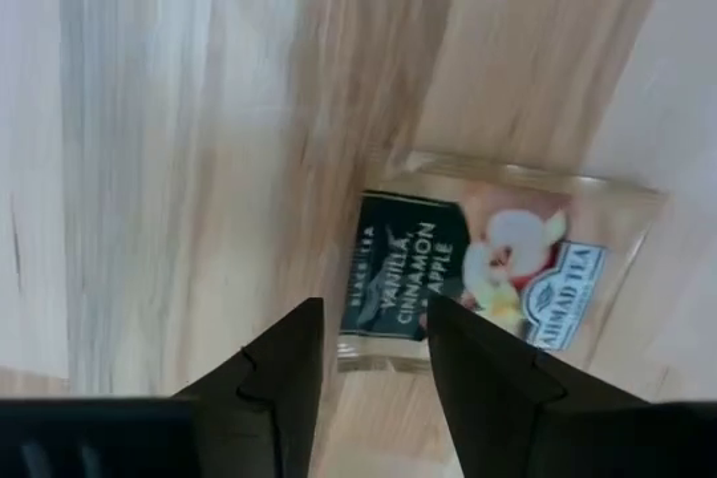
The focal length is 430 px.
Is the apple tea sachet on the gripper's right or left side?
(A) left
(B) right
B
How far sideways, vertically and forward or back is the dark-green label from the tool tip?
right: 0.9cm / up: 1.8cm / forward: 1.0cm
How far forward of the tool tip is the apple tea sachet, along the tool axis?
1.0cm
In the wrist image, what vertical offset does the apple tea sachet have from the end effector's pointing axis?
up: 1.8cm
